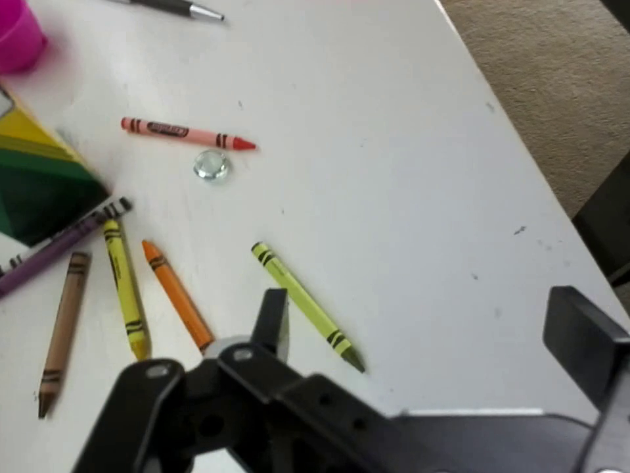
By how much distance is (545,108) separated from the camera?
1.321 metres

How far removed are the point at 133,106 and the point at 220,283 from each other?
14.7cm

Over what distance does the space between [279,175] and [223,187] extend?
36mm

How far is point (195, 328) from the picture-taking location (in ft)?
0.847

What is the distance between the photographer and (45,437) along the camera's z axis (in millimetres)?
252

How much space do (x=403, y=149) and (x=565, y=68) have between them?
4.338 feet

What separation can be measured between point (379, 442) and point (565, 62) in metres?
1.562

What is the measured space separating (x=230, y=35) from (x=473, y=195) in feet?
0.678

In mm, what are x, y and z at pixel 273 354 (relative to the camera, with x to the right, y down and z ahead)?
(-10, 30, 121)

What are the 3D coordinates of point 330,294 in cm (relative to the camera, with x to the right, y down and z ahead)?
(0.9, 3.2, 26.3)

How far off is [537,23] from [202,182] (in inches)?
58.13

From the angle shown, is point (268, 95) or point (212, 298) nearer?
point (212, 298)

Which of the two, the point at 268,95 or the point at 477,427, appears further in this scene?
the point at 268,95

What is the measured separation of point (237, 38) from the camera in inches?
13.64

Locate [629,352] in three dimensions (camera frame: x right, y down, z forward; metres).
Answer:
(0.076, 0.028, 0.115)

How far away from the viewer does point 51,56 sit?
36.0 cm

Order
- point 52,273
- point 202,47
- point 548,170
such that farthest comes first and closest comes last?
1. point 548,170
2. point 202,47
3. point 52,273

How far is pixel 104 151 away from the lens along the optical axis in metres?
0.320

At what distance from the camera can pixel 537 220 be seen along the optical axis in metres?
0.267

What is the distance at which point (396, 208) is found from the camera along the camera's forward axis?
27.9cm

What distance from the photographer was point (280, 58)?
0.335 meters

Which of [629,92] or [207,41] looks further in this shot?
[629,92]

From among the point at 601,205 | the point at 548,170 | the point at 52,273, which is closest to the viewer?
the point at 52,273
